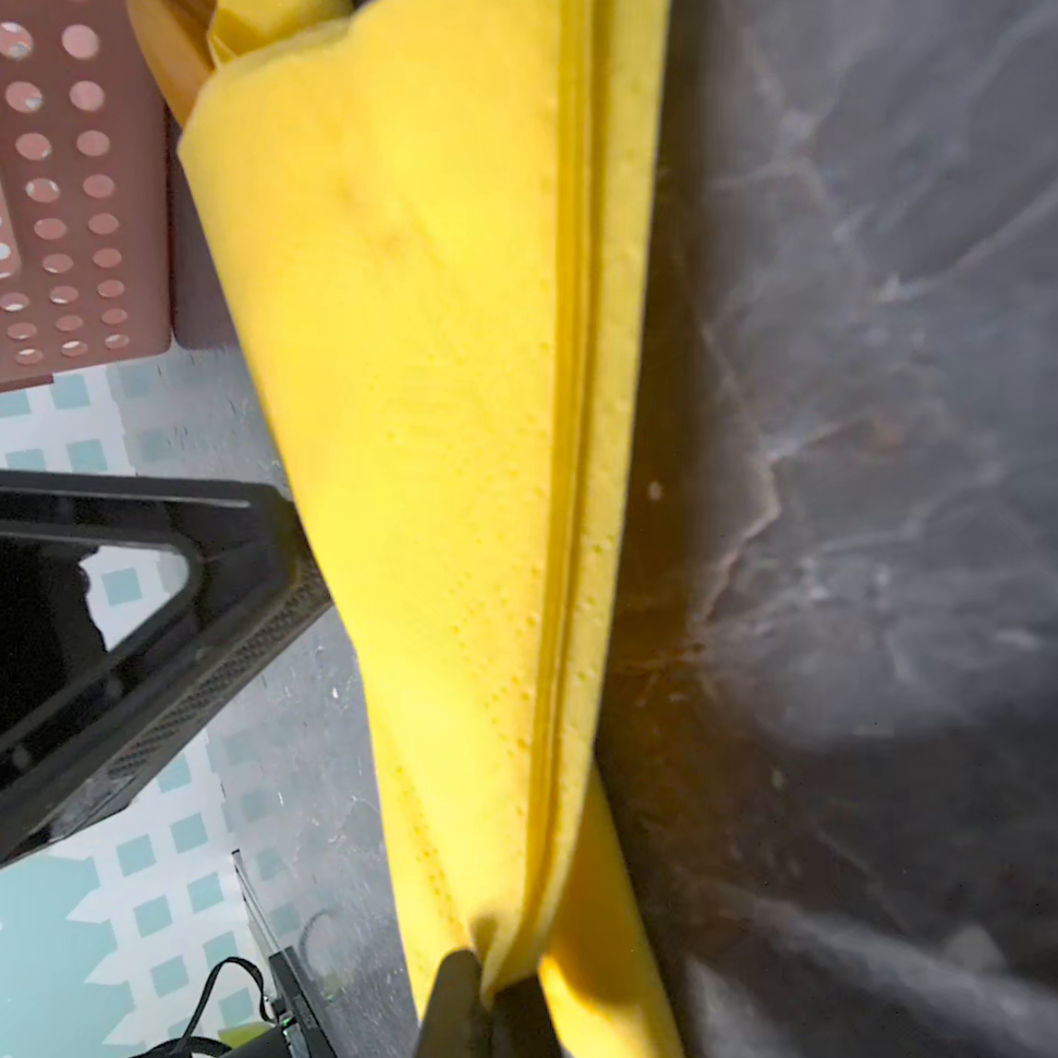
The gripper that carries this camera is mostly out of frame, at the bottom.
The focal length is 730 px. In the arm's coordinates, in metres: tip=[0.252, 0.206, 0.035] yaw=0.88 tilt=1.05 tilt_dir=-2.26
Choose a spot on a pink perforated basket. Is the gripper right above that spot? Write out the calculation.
Pink perforated basket: at (4, 32)
Spot straight below the gripper: (562, 956)
Gap right in the image ≈ -0.184 m
Gap up in the image ≈ 0.119 m
Image right, in the arm's axes = (cos(yaw), sin(yaw)) = (cos(0.88), sin(0.88)) = (0.637, 0.771)
Image up, in the arm's axes = (-sin(yaw), cos(yaw)) = (-0.771, 0.637)
Move = gap right × image right + gap up × image up = -0.184 × (0.637, 0.771) + 0.119 × (-0.771, 0.637) = (-0.209, -0.066) m
Target = tip + move = (0.252, 0.206) + (-0.209, -0.066) = (0.043, 0.140) m
Length of the move = √((-0.209)² + (-0.066)²) = 0.219 m
Lined up (within 0.02 m)? 0.219 ≥ 0.02, so no
